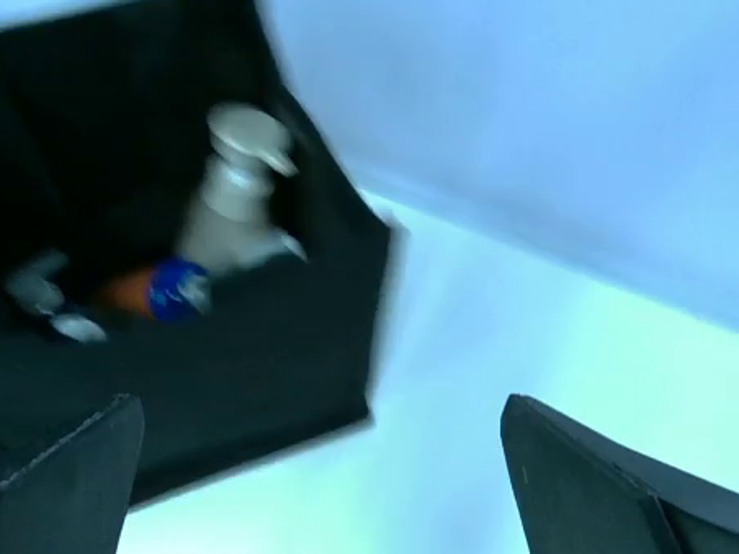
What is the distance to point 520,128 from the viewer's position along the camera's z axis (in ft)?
1.857

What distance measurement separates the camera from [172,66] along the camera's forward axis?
402 mm

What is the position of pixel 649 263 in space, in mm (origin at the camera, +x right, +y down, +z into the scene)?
(268, -11, 633)

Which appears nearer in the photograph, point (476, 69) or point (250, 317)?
point (250, 317)

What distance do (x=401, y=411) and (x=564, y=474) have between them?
44.2 centimetres

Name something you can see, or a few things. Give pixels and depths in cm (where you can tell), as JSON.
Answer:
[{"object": "blue cap", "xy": [159, 290]}, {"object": "tan bottle", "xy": [236, 196]}, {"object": "bag", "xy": [255, 379], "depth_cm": 40.2}]

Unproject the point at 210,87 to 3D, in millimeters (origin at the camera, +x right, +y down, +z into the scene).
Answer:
(-104, -122, 419)

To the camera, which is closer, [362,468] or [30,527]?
[30,527]

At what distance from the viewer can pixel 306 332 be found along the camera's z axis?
1.217 feet

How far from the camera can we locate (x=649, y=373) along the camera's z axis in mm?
575

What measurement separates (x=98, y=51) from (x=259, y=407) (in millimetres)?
248

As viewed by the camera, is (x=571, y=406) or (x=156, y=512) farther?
(x=571, y=406)

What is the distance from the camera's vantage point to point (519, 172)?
61.0 cm

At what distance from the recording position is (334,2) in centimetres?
53.0

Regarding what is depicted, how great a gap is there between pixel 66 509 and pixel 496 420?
480mm

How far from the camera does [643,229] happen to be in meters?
0.611

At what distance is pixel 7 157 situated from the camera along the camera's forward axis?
40.5 centimetres

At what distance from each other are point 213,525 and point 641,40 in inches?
18.75
